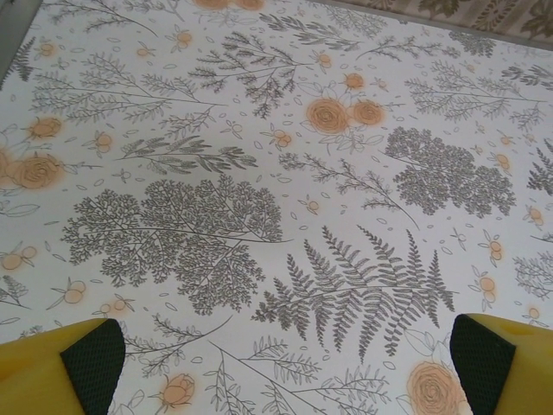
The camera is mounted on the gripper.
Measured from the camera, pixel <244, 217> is 10.3 in away.
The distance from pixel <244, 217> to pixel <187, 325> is 3.5 in.
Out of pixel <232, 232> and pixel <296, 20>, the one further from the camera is pixel <296, 20>.
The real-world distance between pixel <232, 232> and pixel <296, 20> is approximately 9.7 in.
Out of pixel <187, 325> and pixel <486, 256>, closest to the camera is pixel <187, 325>.
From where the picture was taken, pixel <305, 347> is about 9.2 in away.
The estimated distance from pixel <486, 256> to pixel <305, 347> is 6.9 in.
